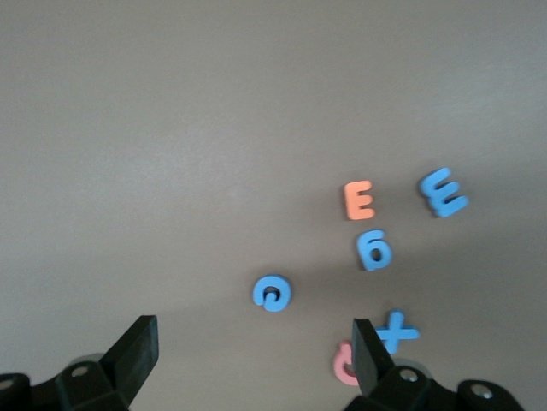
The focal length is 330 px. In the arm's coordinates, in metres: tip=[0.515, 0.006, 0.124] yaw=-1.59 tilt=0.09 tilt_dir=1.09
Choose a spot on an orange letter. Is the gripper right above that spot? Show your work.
Orange letter: pixel (355, 200)
Where the gripper would land: (276, 272)
Gap right in the image ≈ 0.069 m
Gap up in the image ≈ 0.062 m
Image right, in the arm's axes = (cos(yaw), sin(yaw)) = (cos(-1.59), sin(-1.59)) = (-0.019, -1.000)
Image up, in the arm's axes = (-sin(yaw), cos(yaw)) = (1.000, -0.019)
Move = gap right × image right + gap up × image up = 0.069 × (-0.019, -1.000) + 0.062 × (1.000, -0.019) = (0.061, -0.070) m
Goal = tip + move = (0.515, 0.006) + (0.061, -0.070) = (0.576, -0.064) m
Distance to move = √(0.061² + (-0.070)²) = 0.093 m
Lined up (within 0.02 m)? 0.093 ≥ 0.02, so no
